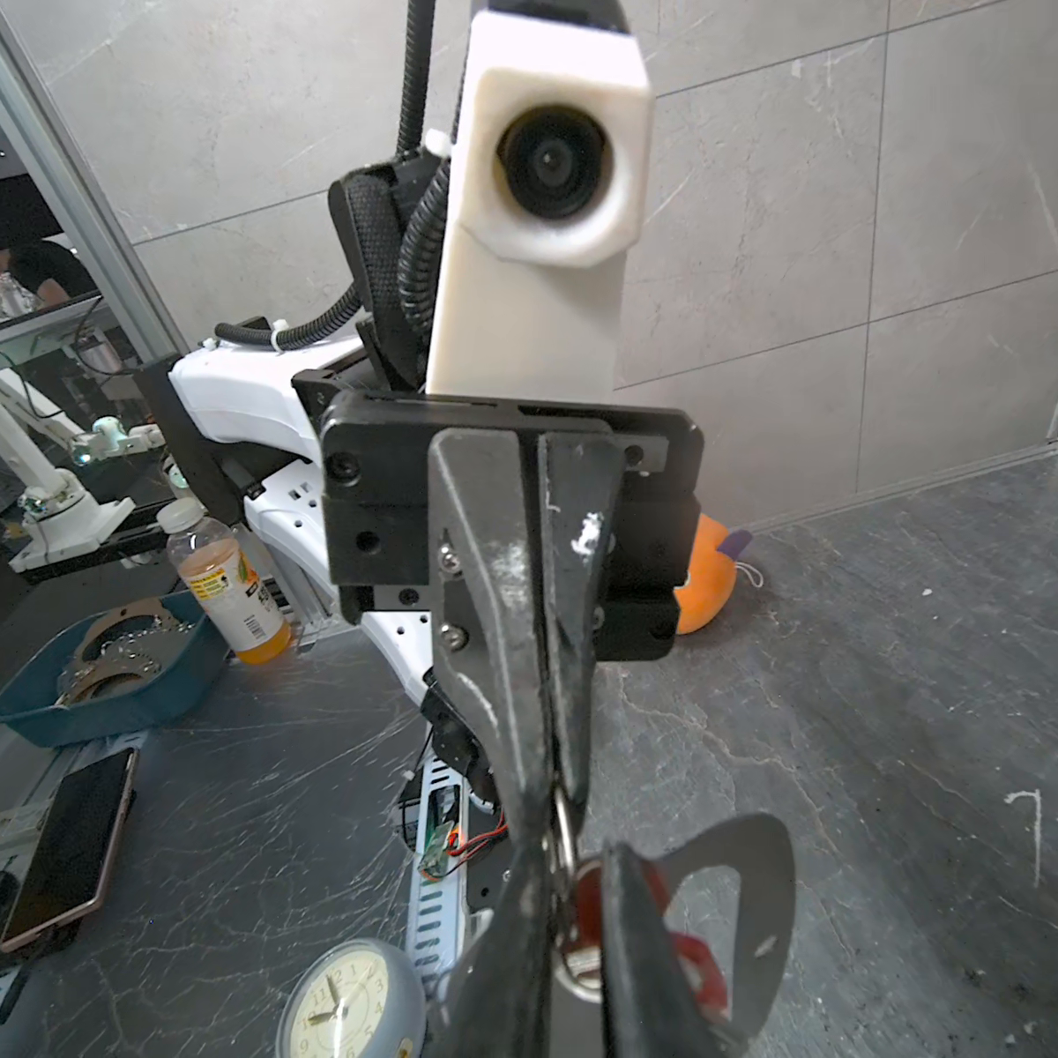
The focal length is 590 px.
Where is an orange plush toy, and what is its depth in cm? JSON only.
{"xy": [704, 592], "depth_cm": 56.8}
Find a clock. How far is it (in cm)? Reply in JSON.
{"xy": [358, 1001], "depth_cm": 36.8}
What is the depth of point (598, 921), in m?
0.089
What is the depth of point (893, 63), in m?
0.565
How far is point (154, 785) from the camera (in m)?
0.605
